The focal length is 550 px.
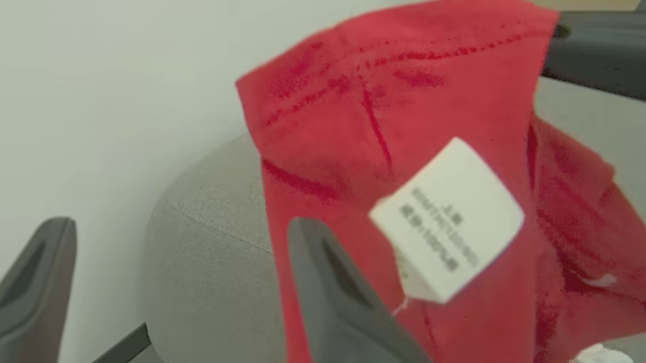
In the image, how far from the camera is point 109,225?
734mm

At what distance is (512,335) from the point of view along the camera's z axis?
16.0 cm

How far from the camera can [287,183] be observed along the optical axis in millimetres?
161

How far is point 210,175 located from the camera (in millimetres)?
622

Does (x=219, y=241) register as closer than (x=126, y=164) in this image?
Yes

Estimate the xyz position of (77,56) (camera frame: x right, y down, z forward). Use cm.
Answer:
(-28.3, -14.8, 59.7)

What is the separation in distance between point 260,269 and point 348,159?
39.5 cm

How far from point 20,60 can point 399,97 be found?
52.1 cm

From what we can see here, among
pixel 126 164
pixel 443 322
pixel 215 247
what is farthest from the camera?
pixel 126 164

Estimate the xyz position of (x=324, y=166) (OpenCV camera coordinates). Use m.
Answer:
(0.000, -0.004, 0.153)

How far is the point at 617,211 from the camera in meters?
0.214

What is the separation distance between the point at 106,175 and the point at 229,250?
0.258 metres

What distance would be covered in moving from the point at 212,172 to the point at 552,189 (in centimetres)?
47.0

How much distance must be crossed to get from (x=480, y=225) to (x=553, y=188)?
7.3cm

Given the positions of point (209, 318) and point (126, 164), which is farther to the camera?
point (126, 164)

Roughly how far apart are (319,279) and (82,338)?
781 mm

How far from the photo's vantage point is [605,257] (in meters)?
0.216

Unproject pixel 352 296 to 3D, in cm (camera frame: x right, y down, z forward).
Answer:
(0.5, 2.0, 9.6)

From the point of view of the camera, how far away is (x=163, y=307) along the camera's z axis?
0.616 metres

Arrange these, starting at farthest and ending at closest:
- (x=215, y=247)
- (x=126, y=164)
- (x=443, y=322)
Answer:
(x=126, y=164), (x=215, y=247), (x=443, y=322)

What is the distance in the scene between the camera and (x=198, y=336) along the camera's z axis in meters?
0.588

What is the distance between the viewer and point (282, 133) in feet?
0.513
